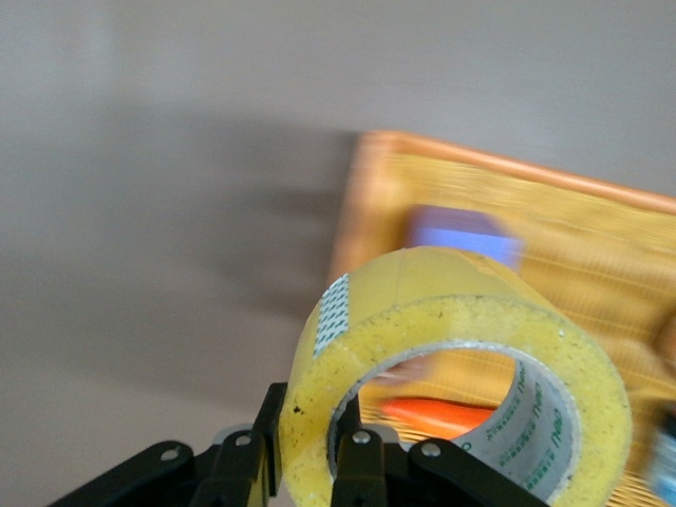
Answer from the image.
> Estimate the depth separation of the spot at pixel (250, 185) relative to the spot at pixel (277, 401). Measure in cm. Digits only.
20.6
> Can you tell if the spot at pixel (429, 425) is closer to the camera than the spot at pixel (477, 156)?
no
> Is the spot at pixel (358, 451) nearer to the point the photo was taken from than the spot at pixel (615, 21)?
yes
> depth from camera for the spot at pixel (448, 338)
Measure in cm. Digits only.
11.8
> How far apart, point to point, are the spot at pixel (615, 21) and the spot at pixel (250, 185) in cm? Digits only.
30.3
